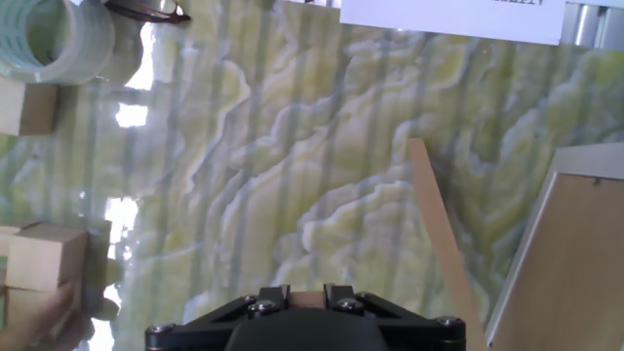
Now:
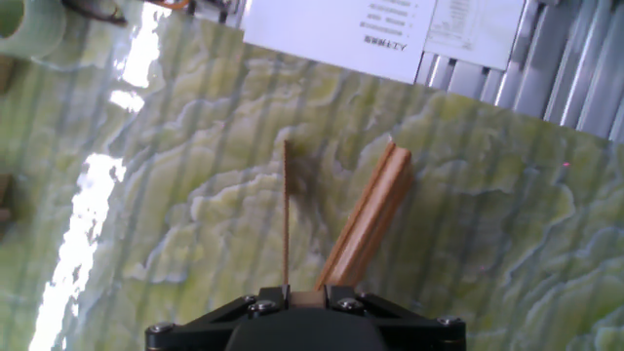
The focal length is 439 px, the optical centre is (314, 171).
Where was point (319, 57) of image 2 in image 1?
[437, 28]
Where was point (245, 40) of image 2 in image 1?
[341, 20]
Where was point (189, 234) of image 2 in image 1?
[305, 268]
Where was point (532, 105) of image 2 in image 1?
out of view
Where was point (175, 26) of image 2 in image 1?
[253, 16]
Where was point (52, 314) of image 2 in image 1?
out of view
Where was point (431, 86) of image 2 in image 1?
[579, 44]
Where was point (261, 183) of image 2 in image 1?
[383, 195]
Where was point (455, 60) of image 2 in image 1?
[606, 8]
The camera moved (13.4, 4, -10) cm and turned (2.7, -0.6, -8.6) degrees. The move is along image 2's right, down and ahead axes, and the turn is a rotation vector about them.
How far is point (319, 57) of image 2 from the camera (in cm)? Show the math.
In image 1: (437, 28)
Lens distortion: small
Without the rotation = (437, 28) rotated by (-2.7, 0.6, 8.6) degrees = (459, 70)
Shift in x = 459 - 319 = 140 px
Pixels from centre = 459 - 314 = 145 px
Depth = (focal length * move right - pixels from centre * move ahead) / shift = (439 * 13.4 - 145 * (-10)) / 140 = (5882.6 - (-1450)) / 140 = 7332.6 / 140 = 52.4 cm
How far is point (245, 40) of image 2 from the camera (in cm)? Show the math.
In image 1: (341, 20)
Lens distortion: small
Without the rotation = (341, 20) rotated by (-2.7, 0.6, 8.6) degrees = (366, 49)
Shift in x = 366 - 245 = 121 px
Pixels from centre = 366 - 314 = 52 px
Depth = (focal length * move right - pixels from centre * move ahead) / shift = (439 * 13.4 - 52 * (-10)) / 121 = (5882.6 - (-520)) / 121 = 6402.6 / 121 = 52.9 cm
